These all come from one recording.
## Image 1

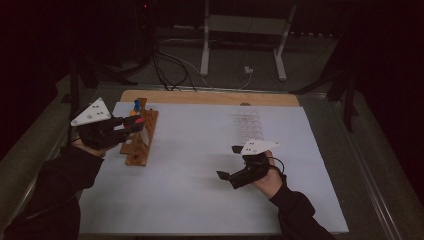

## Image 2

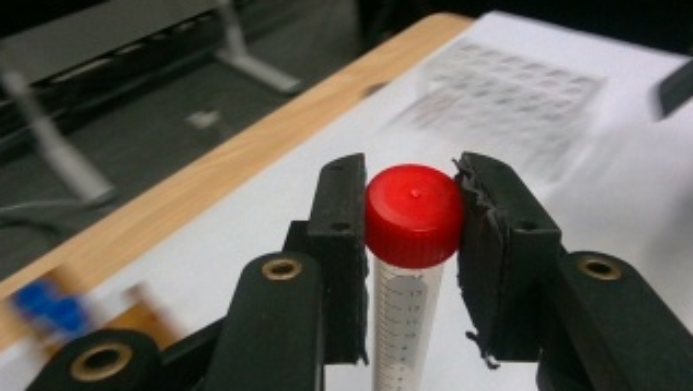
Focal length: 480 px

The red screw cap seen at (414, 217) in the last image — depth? 9.2 cm
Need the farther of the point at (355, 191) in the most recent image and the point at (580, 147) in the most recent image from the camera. the point at (580, 147) in the most recent image
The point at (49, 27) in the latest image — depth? 147.5 cm
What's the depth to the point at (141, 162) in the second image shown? 155.1 cm
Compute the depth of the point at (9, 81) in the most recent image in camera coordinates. 142.0 cm
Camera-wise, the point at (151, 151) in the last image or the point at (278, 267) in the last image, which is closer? the point at (278, 267) in the last image
